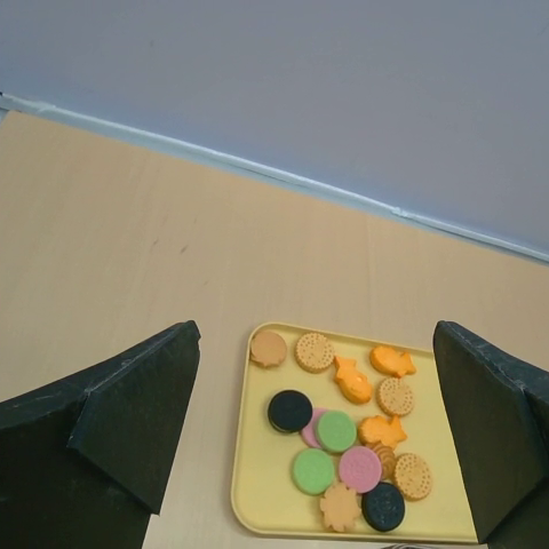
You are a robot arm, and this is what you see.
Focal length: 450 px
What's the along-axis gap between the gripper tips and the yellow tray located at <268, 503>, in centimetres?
2.1 centimetres

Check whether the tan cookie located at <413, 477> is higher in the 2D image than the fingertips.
No

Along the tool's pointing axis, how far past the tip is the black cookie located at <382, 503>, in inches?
1.0 inches

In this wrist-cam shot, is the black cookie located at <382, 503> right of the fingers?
Yes

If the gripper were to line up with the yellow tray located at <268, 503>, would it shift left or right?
Left

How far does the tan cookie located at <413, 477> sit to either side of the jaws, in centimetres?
9.2 centimetres to the right

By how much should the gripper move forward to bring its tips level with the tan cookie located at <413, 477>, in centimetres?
5.7 centimetres

